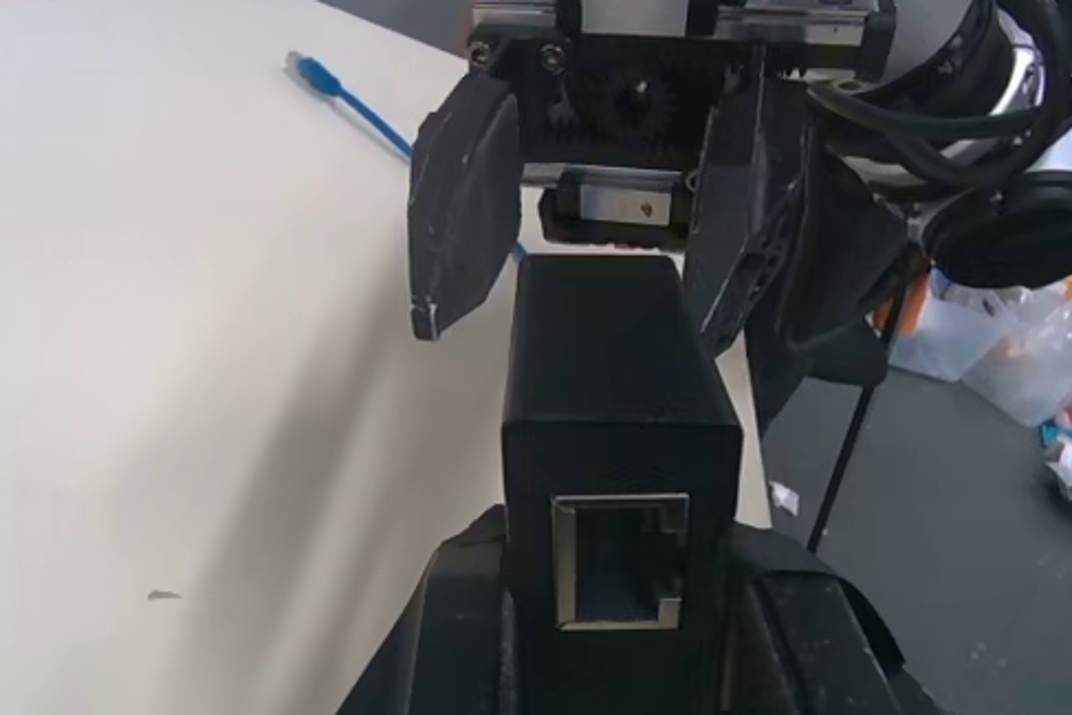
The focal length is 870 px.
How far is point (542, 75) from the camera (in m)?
0.176
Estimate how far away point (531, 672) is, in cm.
8.1
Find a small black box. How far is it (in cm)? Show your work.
Position in the image: (619, 441)
Opposite edges: (509, 566), (725, 566)
Size in pixels = 725 - 509 = 216 px
Physical size ~ 1.9 cm
Depth = focal length * physical size / size in pixels = 870 * 1.9 / 216 = 7.7 cm
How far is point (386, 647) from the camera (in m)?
0.073
